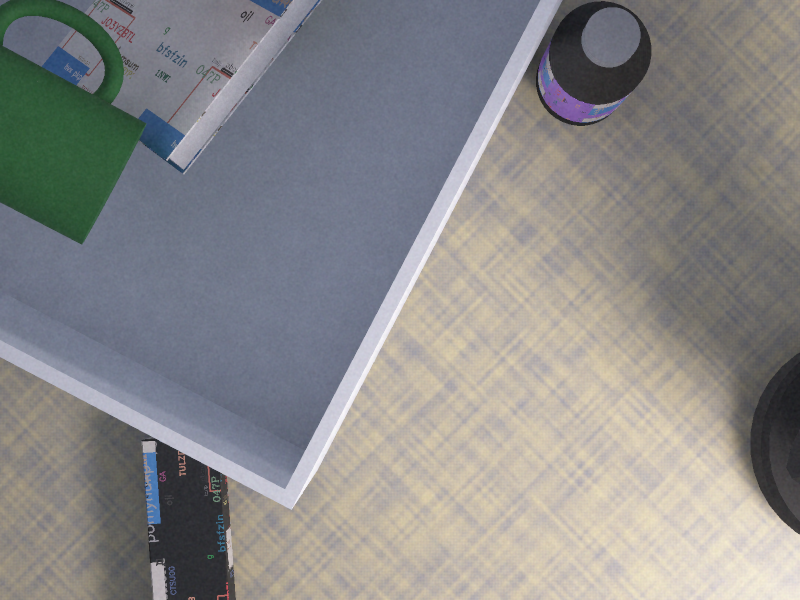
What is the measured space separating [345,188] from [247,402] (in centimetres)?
14.7

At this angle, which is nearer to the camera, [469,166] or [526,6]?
[469,166]

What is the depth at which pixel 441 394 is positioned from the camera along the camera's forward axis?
36.08 inches

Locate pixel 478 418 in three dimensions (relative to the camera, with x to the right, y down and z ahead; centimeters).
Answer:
(4.9, 7.4, 91.6)

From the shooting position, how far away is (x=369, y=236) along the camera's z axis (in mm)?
916

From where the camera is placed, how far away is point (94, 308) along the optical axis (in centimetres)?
91.5

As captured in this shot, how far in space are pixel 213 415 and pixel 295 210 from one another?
0.148 meters

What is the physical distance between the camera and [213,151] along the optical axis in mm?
918

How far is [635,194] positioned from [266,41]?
274 mm

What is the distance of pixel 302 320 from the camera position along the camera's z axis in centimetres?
91.5

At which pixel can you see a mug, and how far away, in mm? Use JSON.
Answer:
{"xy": [61, 129], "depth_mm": 716}

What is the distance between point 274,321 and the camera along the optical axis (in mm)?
915

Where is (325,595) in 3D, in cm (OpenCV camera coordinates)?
(-4.6, 18.4, 91.3)

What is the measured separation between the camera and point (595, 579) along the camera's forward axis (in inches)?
35.94

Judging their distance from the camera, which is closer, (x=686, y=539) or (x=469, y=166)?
(x=469, y=166)

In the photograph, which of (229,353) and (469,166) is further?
(229,353)

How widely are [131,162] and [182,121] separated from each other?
6.34 inches

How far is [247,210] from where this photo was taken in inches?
36.09
